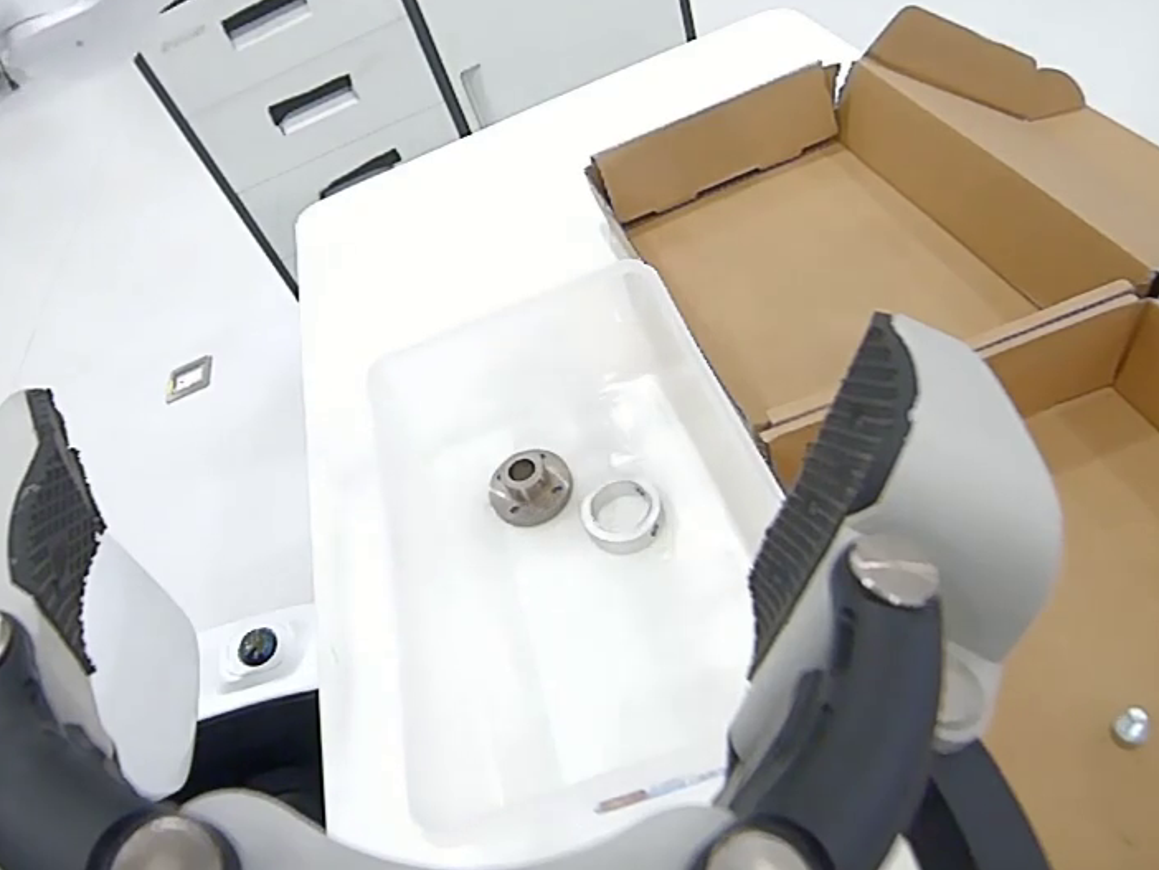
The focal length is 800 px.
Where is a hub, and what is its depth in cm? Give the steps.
Position in the image: (527, 487)
Endpoints: (489, 498), (571, 477)
Span in pixels = √((571 − 489)² + (498 − 477)²) = 85 px
Actual span ≈ 5.5 cm
Depth = focal length × actual span / span in pixels = 800 × 5.5 / 85 = 51.8 cm
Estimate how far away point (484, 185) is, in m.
0.818
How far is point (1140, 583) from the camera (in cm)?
36.2
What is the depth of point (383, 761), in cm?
43.7
